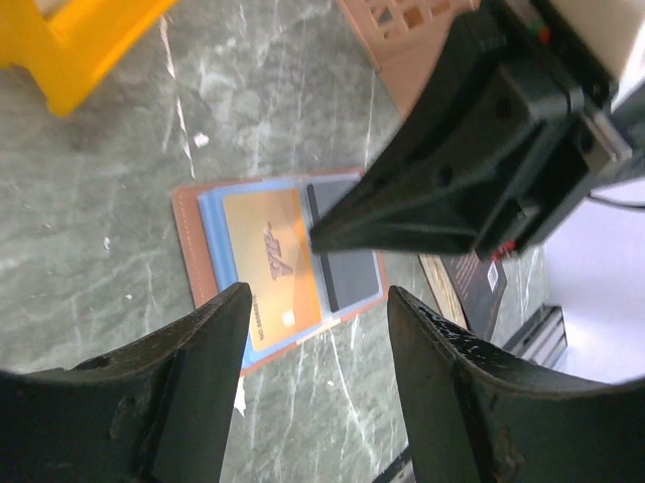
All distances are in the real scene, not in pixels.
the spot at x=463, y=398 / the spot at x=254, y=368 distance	16.8cm
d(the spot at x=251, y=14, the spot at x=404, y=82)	14.2cm
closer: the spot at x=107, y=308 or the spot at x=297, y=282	the spot at x=107, y=308
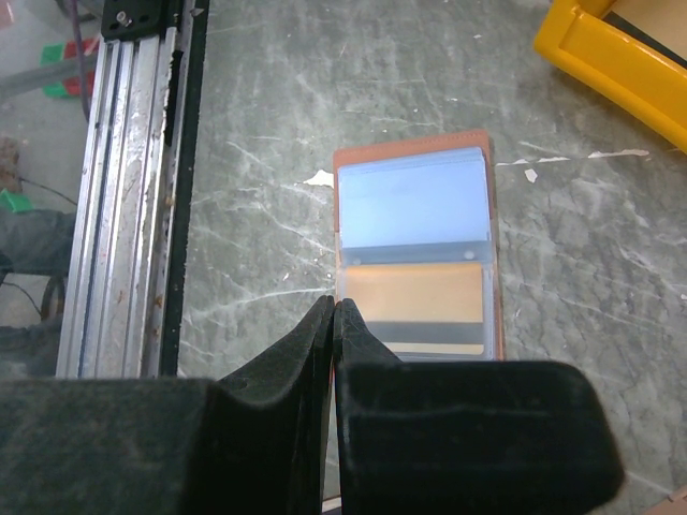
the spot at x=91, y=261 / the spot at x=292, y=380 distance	35.6cm
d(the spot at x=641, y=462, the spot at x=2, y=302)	120.0cm
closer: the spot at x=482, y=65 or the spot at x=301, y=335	the spot at x=301, y=335
